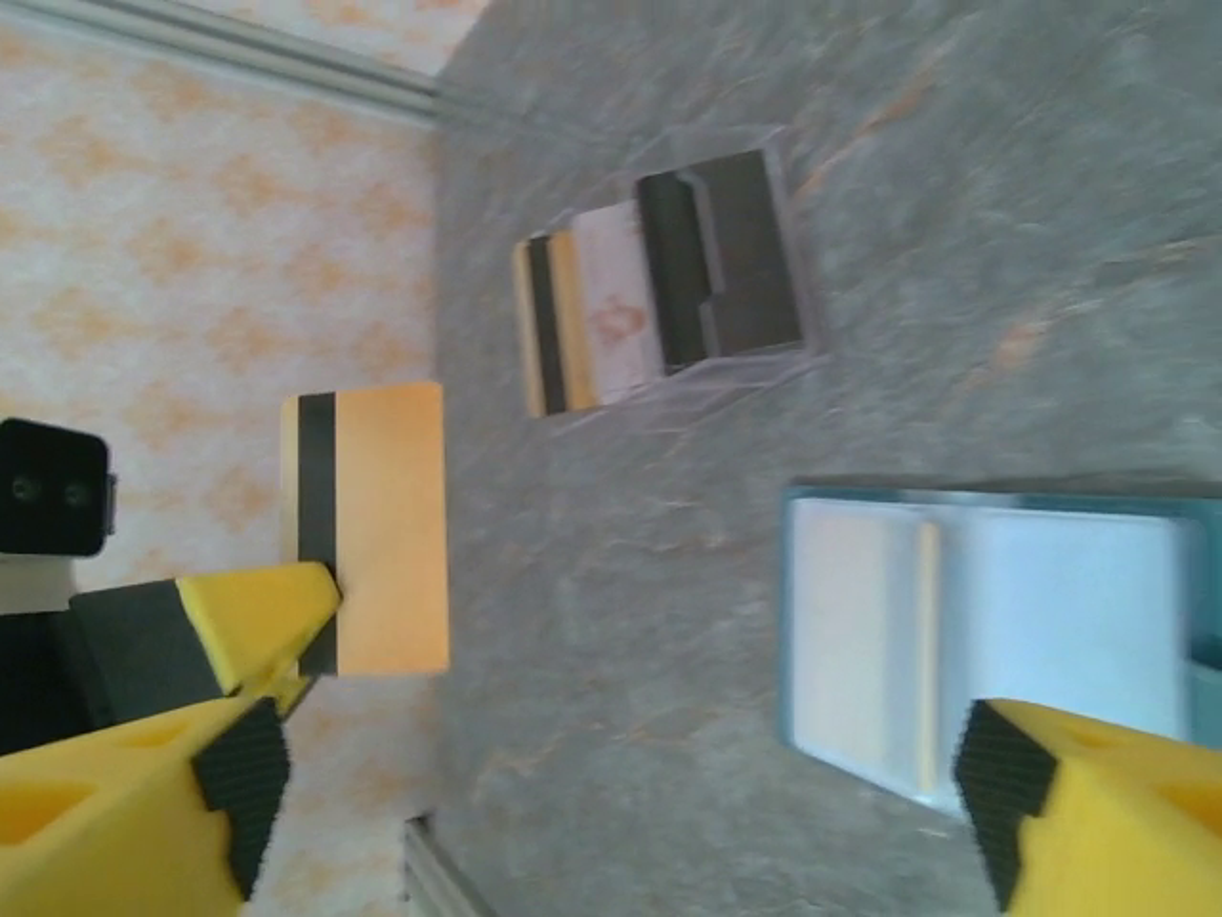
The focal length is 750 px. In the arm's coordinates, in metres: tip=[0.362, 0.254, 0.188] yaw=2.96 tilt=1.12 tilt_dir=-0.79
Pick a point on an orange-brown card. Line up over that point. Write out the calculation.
Orange-brown card: pixel (373, 526)
Spot straight below the gripper: (1206, 632)
Error right in the image ≈ -0.147 m
Error up in the image ≈ 0.025 m
Image right, in the arm's axes = (cos(yaw), sin(yaw)) = (cos(2.96), sin(2.96)) = (-0.984, 0.181)
Image up, in the arm's axes = (-sin(yaw), cos(yaw)) = (-0.181, -0.984)
Move = error right × image right + error up × image up = -0.147 × (-0.984, 0.181) + 0.025 × (-0.181, -0.984) = (0.140, -0.051) m
New position = tip + move = (0.362, 0.254) + (0.140, -0.051) = (0.502, 0.203) m
Length of the move = √(0.140² + (-0.051)²) = 0.149 m
Lined up before the move (within 0.02 m)? 0.149 ≥ 0.02, so no
